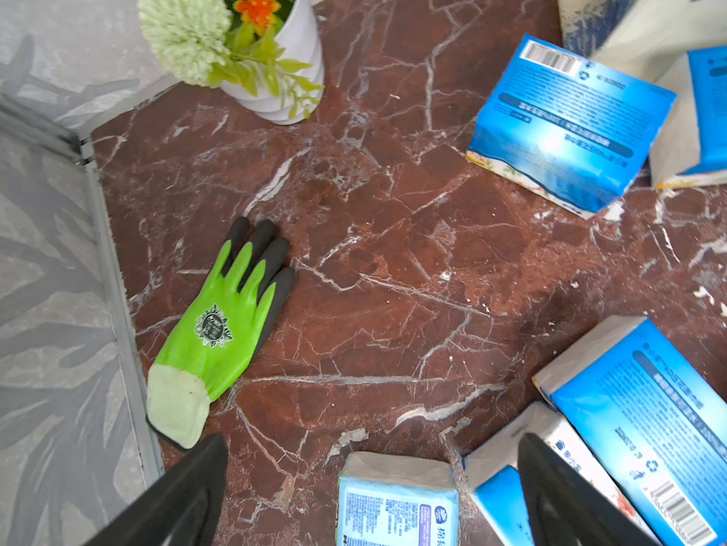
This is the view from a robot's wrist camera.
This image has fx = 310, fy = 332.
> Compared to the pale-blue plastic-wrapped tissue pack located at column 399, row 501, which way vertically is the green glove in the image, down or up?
up
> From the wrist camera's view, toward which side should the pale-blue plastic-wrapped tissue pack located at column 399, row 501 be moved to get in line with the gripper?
left
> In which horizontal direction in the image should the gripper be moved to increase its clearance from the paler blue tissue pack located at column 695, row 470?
left
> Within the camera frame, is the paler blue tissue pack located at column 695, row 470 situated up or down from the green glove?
down
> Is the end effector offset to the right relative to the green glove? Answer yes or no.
Yes
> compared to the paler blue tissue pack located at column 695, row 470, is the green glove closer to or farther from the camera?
farther
